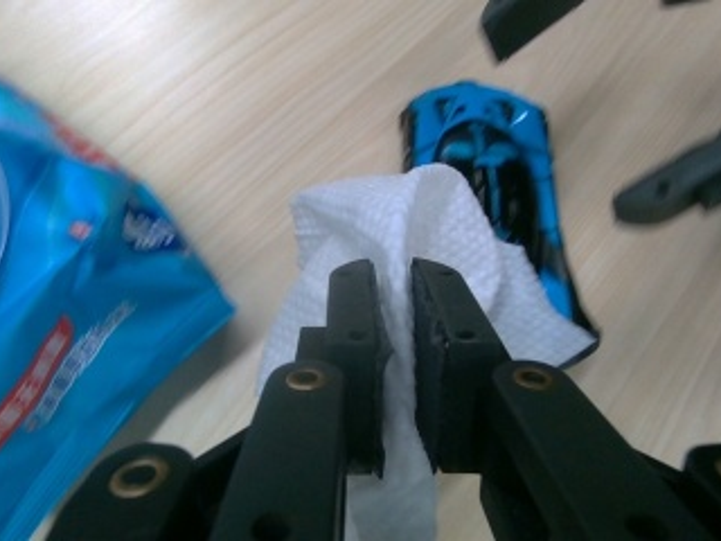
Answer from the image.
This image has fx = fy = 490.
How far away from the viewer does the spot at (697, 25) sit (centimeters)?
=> 28.4
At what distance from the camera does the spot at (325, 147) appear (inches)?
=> 9.7
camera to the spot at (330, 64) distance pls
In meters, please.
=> 0.268
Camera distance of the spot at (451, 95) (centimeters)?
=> 23.6
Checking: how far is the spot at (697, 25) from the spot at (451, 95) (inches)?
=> 6.5
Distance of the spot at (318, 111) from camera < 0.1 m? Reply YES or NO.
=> NO.
